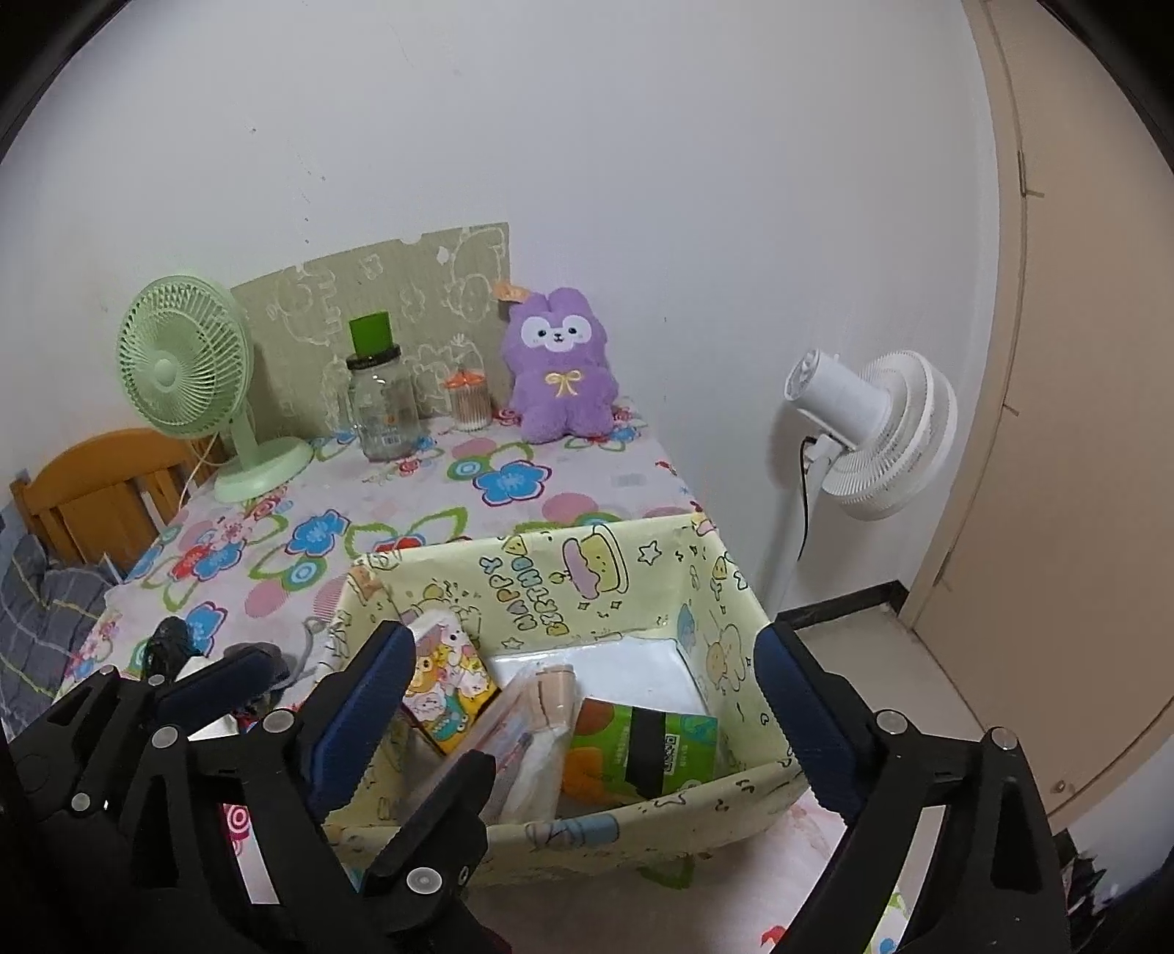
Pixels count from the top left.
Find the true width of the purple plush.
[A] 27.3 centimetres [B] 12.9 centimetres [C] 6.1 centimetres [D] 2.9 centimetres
B
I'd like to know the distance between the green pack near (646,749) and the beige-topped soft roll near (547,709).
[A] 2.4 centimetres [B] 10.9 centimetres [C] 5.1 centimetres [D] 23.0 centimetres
C
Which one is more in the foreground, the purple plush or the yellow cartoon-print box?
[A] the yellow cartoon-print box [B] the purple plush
A
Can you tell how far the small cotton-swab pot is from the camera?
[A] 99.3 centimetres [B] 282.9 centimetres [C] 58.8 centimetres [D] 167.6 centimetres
C
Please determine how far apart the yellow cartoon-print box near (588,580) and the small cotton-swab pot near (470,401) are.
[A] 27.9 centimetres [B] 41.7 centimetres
B
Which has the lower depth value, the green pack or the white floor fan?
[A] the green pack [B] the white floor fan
A
